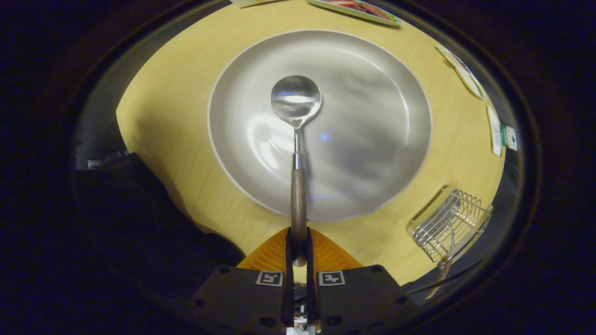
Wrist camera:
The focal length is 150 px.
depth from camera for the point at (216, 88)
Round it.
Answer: 11 centimeters.
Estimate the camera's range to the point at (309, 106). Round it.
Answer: 13 centimeters.
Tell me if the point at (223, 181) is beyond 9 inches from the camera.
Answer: No.
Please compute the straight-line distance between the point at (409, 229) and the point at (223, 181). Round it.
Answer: 25 centimeters.
